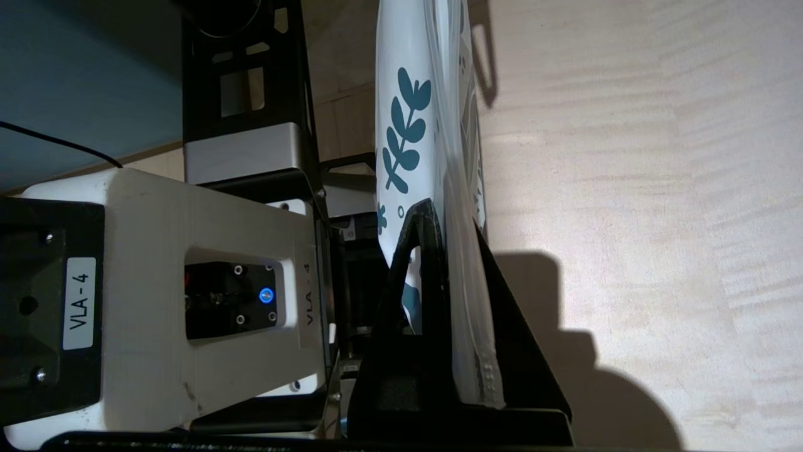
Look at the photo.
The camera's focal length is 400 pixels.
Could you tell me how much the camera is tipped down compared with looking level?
72 deg
